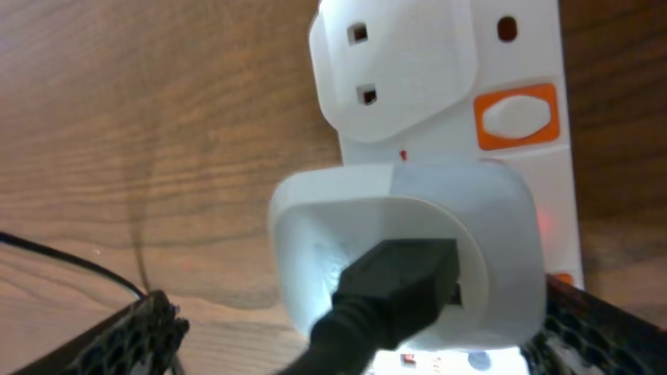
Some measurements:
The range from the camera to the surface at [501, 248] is 7 centimeters.
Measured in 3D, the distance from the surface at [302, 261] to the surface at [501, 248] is 5 centimeters.
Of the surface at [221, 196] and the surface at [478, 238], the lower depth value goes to the surface at [478, 238].
